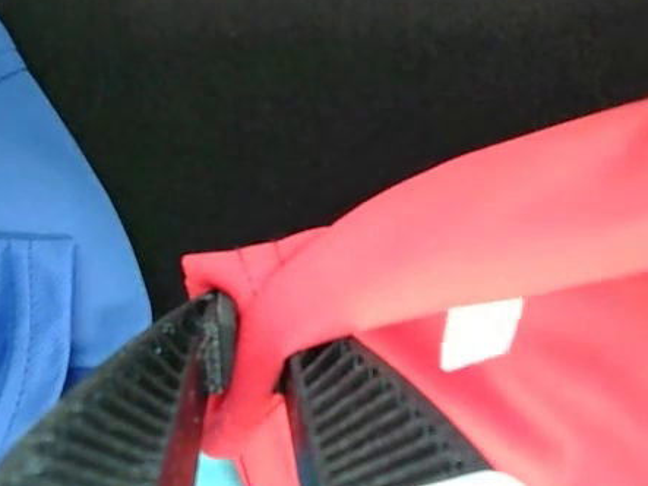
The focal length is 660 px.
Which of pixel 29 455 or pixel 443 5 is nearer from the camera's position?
pixel 29 455

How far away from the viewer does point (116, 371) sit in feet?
0.34

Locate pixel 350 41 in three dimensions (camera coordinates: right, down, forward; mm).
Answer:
(9, -66, 215)

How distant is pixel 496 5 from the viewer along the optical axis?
8.28 inches

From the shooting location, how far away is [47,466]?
0.280 feet

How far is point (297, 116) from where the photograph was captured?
0.22 meters

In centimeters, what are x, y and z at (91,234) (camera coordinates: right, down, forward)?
(-7.7, -0.3, 21.8)

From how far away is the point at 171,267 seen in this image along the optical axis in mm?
220

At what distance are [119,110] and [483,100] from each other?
0.12 m

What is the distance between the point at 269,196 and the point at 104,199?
0.182ft

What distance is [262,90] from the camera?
218 millimetres

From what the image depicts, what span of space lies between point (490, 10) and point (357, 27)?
43mm

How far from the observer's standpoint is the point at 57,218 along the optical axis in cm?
21.7

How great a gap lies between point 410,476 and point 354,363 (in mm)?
28

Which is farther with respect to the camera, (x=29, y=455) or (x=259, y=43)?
(x=259, y=43)

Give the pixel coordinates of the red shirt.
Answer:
(541, 255)

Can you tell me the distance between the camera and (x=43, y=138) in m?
0.22
